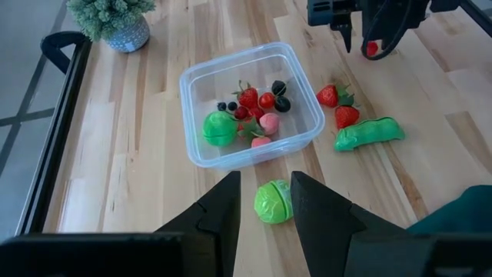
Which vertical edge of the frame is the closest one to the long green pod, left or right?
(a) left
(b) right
b

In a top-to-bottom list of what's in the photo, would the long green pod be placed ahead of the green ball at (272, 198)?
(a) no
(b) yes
b

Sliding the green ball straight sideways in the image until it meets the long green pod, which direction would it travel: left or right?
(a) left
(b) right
b

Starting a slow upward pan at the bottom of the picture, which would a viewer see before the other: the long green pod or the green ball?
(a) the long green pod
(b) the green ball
b

